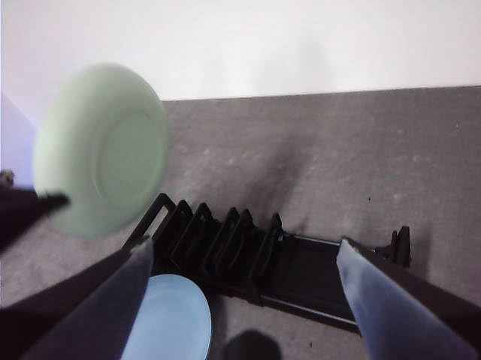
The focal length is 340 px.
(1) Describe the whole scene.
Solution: A black rack with upright dividers sits on a dull grey surface in front of a white wall. A pale green dish is raised at the left by something dark, and a light blue dish is partly visible at the bottom. The gripper's two fingers reach in from the lower corners.
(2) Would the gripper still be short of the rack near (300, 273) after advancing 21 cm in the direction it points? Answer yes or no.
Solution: Yes
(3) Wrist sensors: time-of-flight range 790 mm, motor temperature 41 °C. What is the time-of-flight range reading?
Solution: The time-of-flight range reads 790 mm.
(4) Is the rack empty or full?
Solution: It looks empty.
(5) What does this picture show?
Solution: A black dish rack on a grey surface, with a pale green plate held up beside it and a light blue plate lying near the gripper.
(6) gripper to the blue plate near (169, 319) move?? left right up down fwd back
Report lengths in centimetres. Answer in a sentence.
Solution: Reaching the blue plate near (169, 319) means the fingers travel 11.5 cm to the left, 31.1 cm down and 28.6 cm forward.
